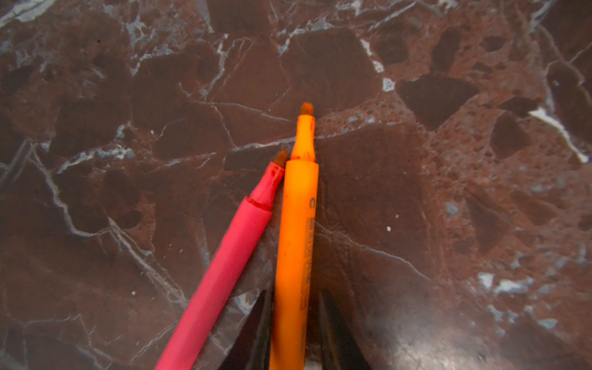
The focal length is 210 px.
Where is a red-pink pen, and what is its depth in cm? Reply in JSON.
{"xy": [233, 250], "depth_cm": 9.4}
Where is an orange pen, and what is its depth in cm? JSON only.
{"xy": [296, 224], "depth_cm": 8.8}
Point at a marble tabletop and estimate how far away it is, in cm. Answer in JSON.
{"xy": [449, 192], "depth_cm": 9.1}
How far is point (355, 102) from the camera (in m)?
0.10
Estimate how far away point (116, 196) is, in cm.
12.1
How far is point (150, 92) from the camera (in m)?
0.12
